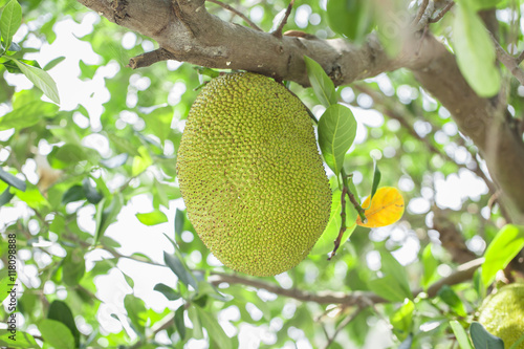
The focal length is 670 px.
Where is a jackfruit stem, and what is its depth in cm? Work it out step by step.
Position in the image: (344, 210)
Edge pixels: (330, 259), (351, 174)
Size in pixels = sqrt((351 - 330)^2 + (259 - 174)^2) = 88 px
Actual size: about 15.1 cm
Distance from the camera = focal length * actual size / size in pixels = 670 * 15.1 / 88 = 115.0 cm
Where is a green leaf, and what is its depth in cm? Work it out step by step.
Position in the image: (336, 135)
Edge pixels: (334, 173), (339, 105)
Size in pixels = sqrt((339 - 334)^2 + (173 - 105)^2) = 68 px
Actual size: about 11.2 cm
Distance from the camera = focal length * actual size / size in pixels = 670 * 11.2 / 68 = 110.4 cm
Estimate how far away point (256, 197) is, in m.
1.064
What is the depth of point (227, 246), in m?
1.094
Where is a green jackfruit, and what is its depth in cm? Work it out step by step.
Position in the image: (253, 175)
Edge pixels: (232, 74), (274, 274)
Size in pixels = sqrt((274 - 232)^2 + (274 - 74)^2) = 204 px
Actual size: about 33.3 cm
Distance from the camera = focal length * actual size / size in pixels = 670 * 33.3 / 204 = 109.4 cm
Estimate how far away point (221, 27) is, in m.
1.066
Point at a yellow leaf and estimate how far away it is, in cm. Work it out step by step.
Position in the image: (383, 208)
Edge pixels: (361, 225), (399, 193)
Size in pixels = sqrt((399 - 361)^2 + (225 - 193)^2) = 50 px
Actual size: about 9.0 cm
Distance from the camera = focal length * actual size / size in pixels = 670 * 9.0 / 50 = 120.6 cm
